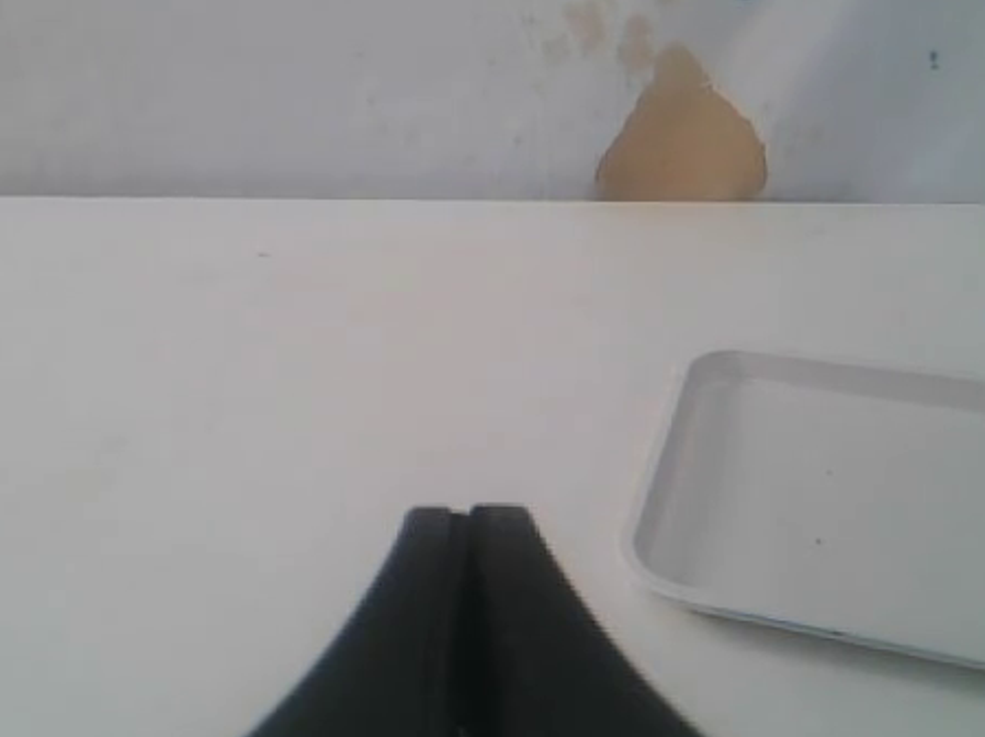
What's the spacing between the jaw tips and the white tray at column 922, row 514, in mm?
=> 358
